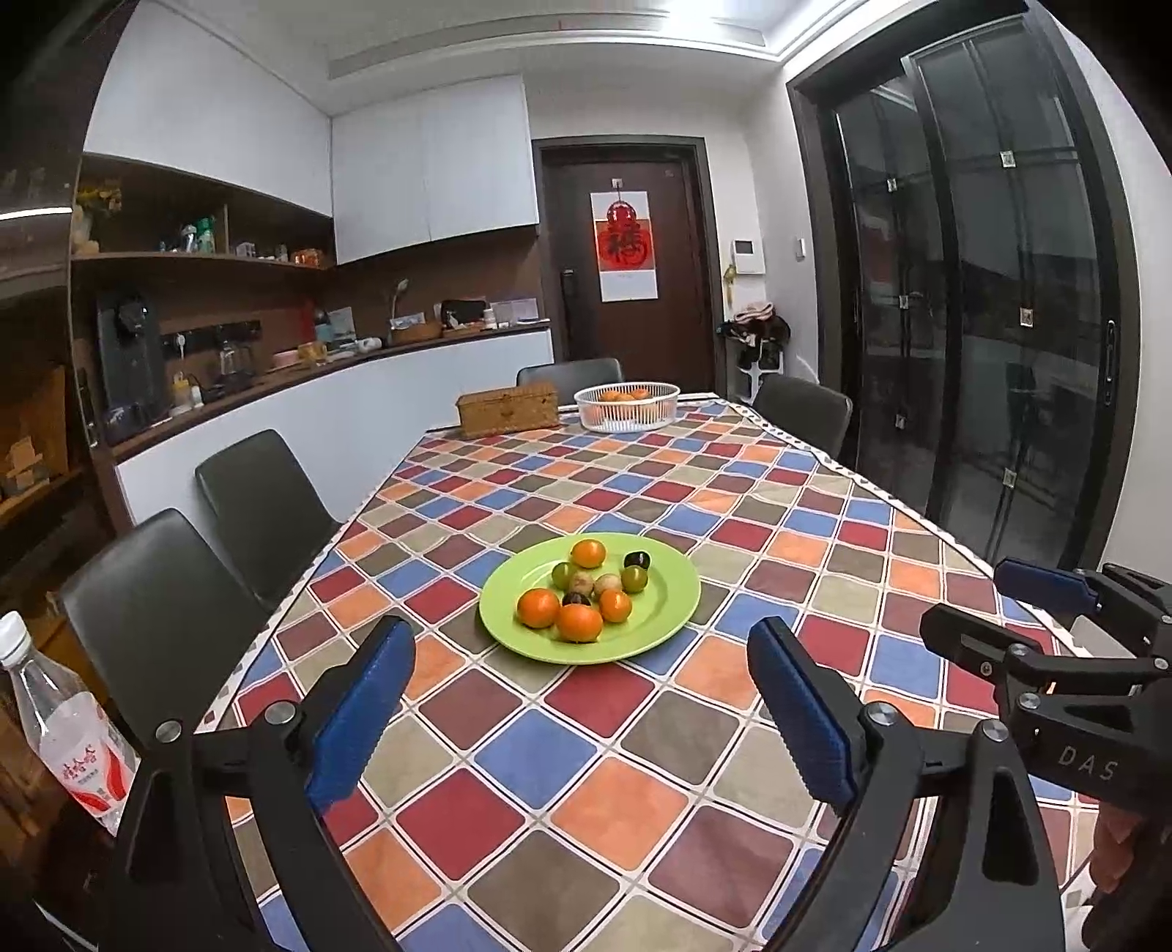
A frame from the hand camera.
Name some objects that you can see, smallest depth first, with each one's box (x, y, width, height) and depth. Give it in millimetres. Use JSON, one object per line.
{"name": "orange fruit", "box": [557, 603, 47, 40], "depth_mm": 371}
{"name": "orange fruit", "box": [516, 589, 44, 40], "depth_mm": 400}
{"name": "orange fruit", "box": [598, 589, 34, 35], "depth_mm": 401}
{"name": "green plate", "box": [479, 532, 221, 133], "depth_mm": 424}
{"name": "brown round fruit", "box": [566, 570, 28, 26], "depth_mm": 441}
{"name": "green fruit", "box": [620, 565, 28, 29], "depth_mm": 443}
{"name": "orange fruit", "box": [571, 539, 36, 29], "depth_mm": 494}
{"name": "black chair", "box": [752, 373, 101, 85], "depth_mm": 817}
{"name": "black chair", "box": [196, 430, 144, 180], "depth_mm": 947}
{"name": "white plastic basket", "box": [575, 382, 105, 52], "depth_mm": 1030}
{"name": "brown woven box", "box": [456, 383, 103, 55], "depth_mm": 1104}
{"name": "black chair", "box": [516, 357, 108, 49], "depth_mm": 1472}

